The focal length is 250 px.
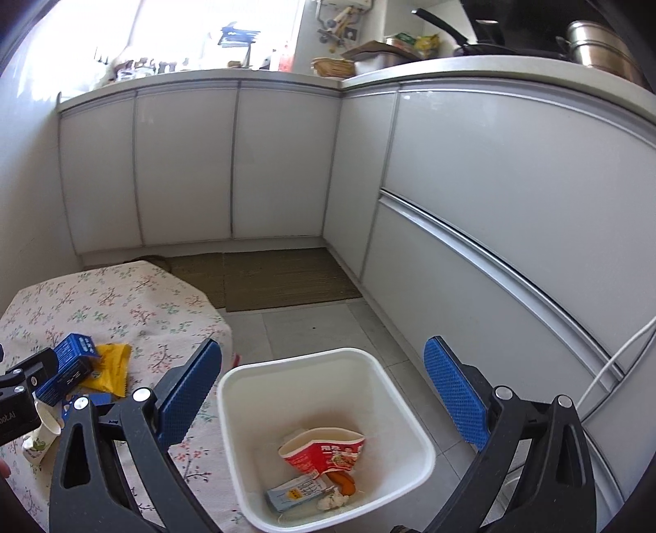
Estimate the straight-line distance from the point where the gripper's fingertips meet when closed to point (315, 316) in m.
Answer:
0.679

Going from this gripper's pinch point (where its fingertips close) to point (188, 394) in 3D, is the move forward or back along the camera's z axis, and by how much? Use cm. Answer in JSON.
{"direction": "back", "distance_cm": 5.8}

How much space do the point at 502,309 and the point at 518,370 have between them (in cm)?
11.2

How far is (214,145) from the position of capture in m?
0.782

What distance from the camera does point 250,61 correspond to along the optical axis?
921 mm

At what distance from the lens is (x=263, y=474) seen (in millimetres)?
336

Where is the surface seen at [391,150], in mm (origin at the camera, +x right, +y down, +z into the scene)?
(186, -324, 608)

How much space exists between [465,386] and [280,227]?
3.403 feet

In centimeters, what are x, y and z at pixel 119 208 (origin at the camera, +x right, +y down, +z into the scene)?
(-81.1, -25.0, 74.5)

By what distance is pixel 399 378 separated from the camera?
610mm

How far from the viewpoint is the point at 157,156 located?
2.343ft

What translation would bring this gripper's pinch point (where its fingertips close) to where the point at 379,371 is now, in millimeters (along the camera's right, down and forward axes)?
(78, 102, 194)

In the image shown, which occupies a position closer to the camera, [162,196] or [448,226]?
[448,226]

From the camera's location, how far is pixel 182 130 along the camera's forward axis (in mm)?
705

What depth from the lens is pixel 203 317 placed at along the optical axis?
0.412m

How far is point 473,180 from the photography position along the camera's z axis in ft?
1.262

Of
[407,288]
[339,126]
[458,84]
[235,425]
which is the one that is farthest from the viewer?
[339,126]

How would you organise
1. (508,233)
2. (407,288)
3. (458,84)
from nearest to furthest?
(508,233) < (458,84) < (407,288)

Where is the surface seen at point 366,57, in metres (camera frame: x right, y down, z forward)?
(0.147, -0.716, 0.613)

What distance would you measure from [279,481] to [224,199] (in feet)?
3.026

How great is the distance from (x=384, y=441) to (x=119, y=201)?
3.679ft

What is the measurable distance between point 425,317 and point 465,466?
388 millimetres

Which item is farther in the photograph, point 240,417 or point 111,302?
point 111,302

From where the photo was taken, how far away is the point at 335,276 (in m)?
1.010

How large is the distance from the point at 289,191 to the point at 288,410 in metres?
0.825

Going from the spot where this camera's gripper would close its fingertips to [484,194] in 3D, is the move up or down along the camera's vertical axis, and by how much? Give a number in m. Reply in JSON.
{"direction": "up", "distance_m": 0.173}
